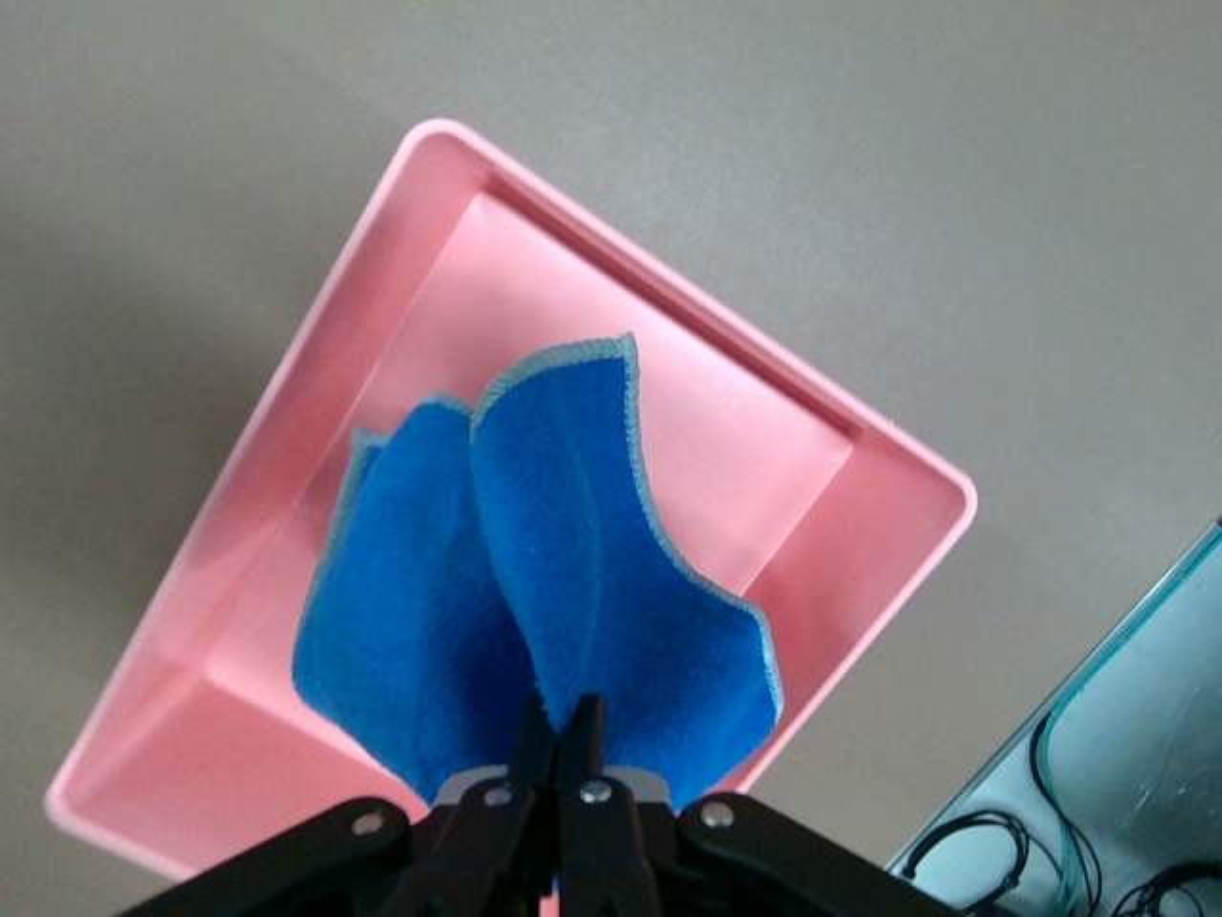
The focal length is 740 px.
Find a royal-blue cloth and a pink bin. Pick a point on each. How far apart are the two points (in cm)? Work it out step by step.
Royal-blue cloth: at (503, 562), depth ≈ 14.3 cm
Pink bin: at (795, 497), depth ≈ 37.5 cm
Offset across the image ≈ 11.3 cm
Depth offset = 37.5 − 14.3 = 23.2 cm
Distance = √(offset across the image² + depth offset²) = √(11.3² + 23.2²) = 25.8 cm
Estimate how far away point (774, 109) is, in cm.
32.6
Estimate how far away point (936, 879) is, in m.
1.253
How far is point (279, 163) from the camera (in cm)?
32.5
